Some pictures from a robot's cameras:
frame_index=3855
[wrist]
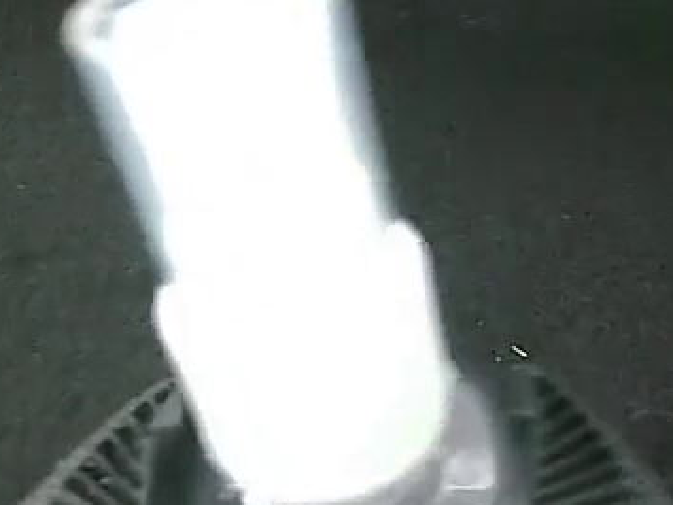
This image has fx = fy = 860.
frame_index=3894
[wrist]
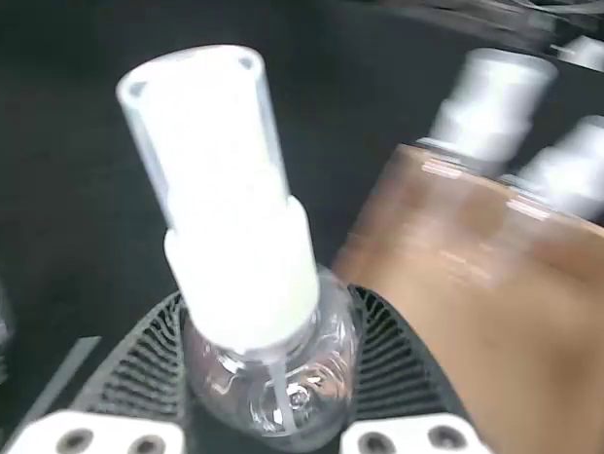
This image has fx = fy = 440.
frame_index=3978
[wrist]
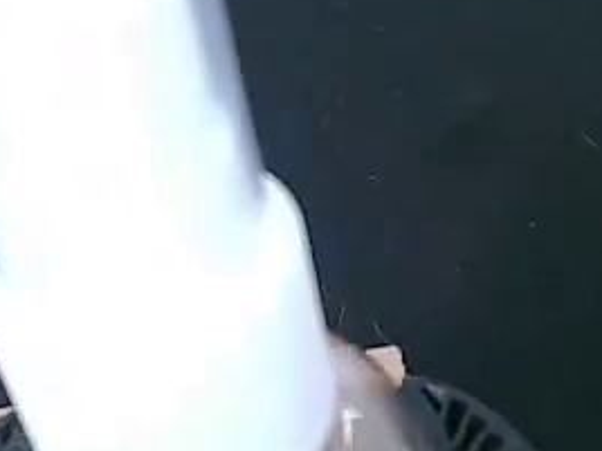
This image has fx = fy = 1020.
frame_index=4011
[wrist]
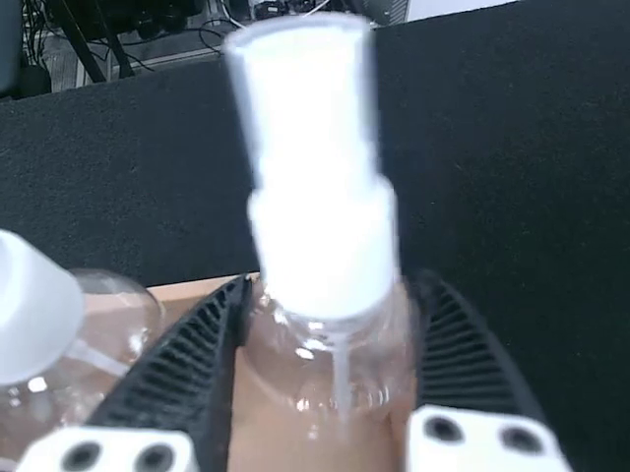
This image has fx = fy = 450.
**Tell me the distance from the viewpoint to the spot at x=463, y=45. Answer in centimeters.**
30.2 centimeters

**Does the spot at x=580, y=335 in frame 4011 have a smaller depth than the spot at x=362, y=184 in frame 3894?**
yep

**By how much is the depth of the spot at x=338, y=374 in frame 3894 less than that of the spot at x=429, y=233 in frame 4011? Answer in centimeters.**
12.8 centimeters

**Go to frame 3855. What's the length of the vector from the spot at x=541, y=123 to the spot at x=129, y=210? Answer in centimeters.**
11.6 centimeters

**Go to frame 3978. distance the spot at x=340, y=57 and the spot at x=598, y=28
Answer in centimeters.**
7.0 centimeters

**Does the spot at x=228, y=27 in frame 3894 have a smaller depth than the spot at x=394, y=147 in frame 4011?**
nope

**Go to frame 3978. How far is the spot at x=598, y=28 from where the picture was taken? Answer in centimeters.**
27.7 centimeters

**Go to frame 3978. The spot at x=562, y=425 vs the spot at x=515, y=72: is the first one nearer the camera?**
yep

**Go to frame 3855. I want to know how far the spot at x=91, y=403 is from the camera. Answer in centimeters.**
20.5 centimeters

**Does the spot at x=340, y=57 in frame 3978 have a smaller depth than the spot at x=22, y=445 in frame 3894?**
nope

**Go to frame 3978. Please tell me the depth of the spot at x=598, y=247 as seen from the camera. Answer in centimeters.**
23.9 centimeters

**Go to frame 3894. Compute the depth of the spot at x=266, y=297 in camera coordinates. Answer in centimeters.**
10.0 centimeters

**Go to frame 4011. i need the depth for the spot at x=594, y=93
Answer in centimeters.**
27.4 centimeters

